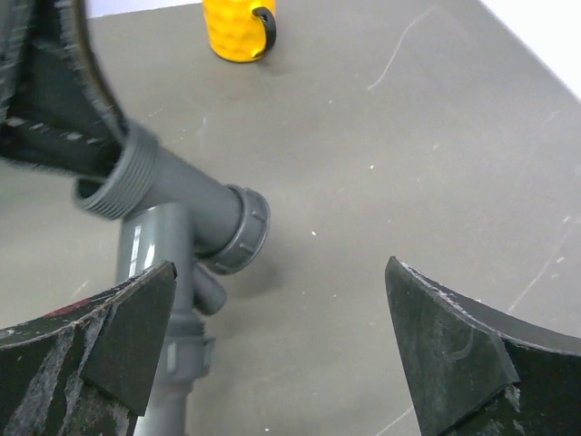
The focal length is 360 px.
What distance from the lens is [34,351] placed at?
64 mm

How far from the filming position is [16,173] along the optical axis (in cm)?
35.2

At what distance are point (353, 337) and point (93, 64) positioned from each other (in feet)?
0.863

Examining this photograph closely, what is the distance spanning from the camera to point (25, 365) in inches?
2.44

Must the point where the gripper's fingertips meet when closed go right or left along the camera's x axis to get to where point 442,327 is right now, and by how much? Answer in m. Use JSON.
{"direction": "right", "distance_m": 0.046}

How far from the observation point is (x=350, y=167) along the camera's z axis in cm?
38.8

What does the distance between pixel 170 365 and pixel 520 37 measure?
0.656 metres

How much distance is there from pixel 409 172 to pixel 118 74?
366 mm

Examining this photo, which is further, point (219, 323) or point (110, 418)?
point (219, 323)

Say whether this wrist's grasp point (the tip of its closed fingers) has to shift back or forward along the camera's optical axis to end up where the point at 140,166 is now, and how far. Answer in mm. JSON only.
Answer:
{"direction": "forward", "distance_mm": 38}

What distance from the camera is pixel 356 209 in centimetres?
36.2

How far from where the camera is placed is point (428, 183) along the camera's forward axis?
0.386m

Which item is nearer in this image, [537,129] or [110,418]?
[110,418]

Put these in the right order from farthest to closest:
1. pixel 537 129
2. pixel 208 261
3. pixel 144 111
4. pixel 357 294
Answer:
1. pixel 537 129
2. pixel 144 111
3. pixel 357 294
4. pixel 208 261

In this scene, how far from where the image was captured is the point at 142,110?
40.6cm

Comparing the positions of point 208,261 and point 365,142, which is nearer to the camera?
point 208,261

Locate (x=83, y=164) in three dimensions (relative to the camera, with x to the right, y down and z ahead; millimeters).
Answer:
(-115, -31, 196)

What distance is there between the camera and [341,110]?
430 mm

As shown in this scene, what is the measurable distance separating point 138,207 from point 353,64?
1.258ft

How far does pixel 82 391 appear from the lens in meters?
0.080

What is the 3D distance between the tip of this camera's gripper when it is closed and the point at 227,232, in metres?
0.094

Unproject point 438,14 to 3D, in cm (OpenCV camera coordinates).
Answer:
(23.4, -32.6, 55.4)

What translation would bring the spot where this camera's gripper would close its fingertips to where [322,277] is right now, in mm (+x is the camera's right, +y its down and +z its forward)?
(33, 31, 175)

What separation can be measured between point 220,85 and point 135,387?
1.289 feet

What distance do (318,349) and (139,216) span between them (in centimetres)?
18.0

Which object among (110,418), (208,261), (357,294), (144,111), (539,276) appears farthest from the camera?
(144,111)

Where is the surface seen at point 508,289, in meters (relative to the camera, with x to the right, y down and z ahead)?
(0.206, 0.064, 0.332)
